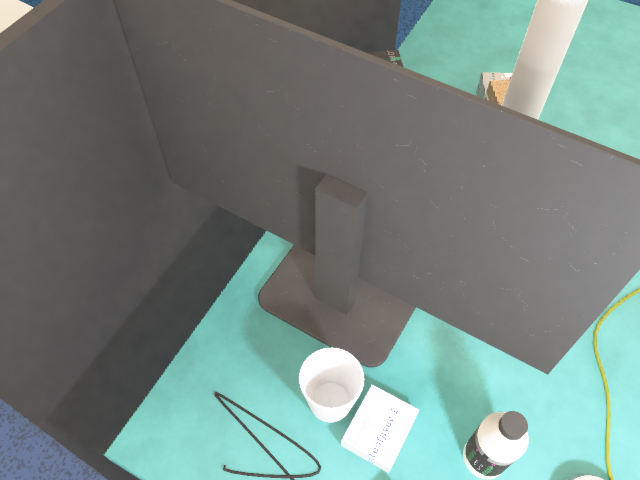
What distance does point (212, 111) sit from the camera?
0.739 meters

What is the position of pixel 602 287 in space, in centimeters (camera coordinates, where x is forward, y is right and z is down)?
(59.8, 28.2, 4.7)

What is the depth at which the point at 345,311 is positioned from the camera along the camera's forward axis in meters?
0.895

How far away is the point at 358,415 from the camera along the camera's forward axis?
31.48 inches

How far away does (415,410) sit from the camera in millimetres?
804

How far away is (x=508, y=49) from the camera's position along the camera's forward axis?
1258 mm

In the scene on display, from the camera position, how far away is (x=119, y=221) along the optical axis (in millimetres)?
880

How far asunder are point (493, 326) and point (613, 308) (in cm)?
27.8

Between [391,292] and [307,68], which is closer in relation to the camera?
[307,68]

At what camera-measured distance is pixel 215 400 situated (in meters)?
0.840

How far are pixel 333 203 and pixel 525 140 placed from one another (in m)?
0.247

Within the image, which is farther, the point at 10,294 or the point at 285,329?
the point at 285,329

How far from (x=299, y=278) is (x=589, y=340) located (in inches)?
17.53

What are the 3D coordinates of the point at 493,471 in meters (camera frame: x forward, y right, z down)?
(0.747, 0.216, 0.289)

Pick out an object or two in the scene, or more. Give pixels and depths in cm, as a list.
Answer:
- box (379, 428): 79.0 cm
- monitor (390, 185): 65.9 cm

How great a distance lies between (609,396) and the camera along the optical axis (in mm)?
840

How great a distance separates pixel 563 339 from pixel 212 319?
495 mm

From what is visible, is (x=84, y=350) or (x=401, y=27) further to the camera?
(x=401, y=27)
